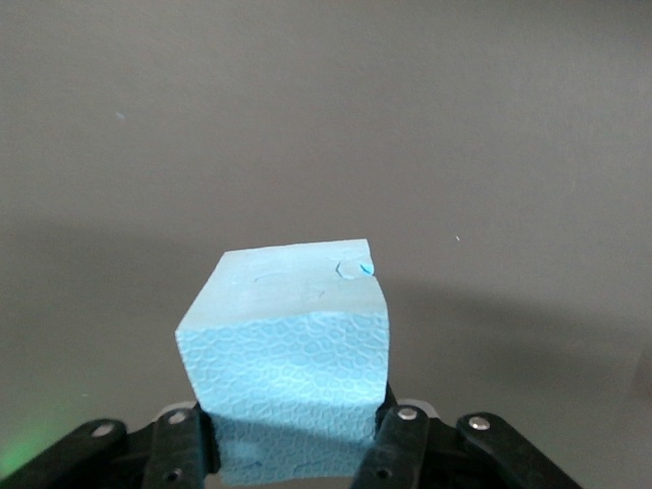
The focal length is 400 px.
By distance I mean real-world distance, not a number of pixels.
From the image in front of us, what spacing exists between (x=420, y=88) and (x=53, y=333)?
540 millimetres

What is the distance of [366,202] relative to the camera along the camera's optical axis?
1.487ft

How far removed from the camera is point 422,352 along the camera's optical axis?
1.622 ft

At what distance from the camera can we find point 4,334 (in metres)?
0.51

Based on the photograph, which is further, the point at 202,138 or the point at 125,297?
the point at 125,297

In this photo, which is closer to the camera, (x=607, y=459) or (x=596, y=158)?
(x=596, y=158)

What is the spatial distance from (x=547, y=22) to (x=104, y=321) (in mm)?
614

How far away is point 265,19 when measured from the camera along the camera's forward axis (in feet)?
1.35

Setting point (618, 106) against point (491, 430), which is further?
point (618, 106)

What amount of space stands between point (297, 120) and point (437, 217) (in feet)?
0.63

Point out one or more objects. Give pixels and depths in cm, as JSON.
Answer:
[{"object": "blue block", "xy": [289, 347], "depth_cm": 10.9}]

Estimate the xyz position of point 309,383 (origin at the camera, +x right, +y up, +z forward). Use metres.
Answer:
(-0.006, -0.039, 0.114)

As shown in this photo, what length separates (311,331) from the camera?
0.11 metres

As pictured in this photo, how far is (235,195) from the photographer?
1.496 feet

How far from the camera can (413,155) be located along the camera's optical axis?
44.0 centimetres

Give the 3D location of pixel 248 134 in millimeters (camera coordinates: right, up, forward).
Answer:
(-91, 127, 440)

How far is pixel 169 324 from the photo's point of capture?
0.50m
